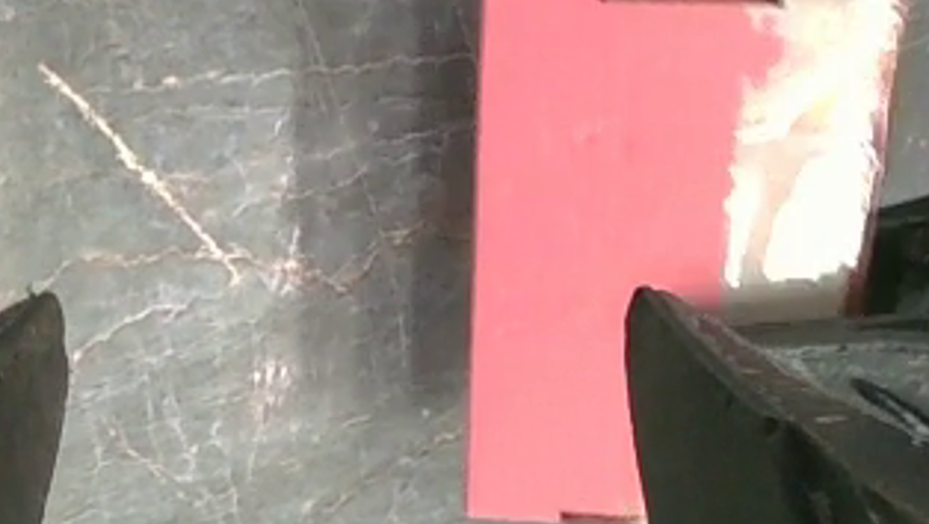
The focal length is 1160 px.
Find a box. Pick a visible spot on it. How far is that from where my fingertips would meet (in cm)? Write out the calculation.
Where the fingertips would meet: pixel (340, 326), depth ≈ 14.9 cm
Box: pixel (678, 105), depth ≈ 23.0 cm
Ahead = object depth − fingertip depth = 23.0 − 14.9 = 8.1 cm
Right of the fingertips ≈ 6.6 cm
Down from the fingertips ≈ -3.3 cm
Distance = √(ahead² + right² + down²) = √(8.1² + 6.6² + (-3.3)²) = 11.0 cm
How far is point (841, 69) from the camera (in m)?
0.224
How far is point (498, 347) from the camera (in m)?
0.255
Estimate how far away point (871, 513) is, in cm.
8.0
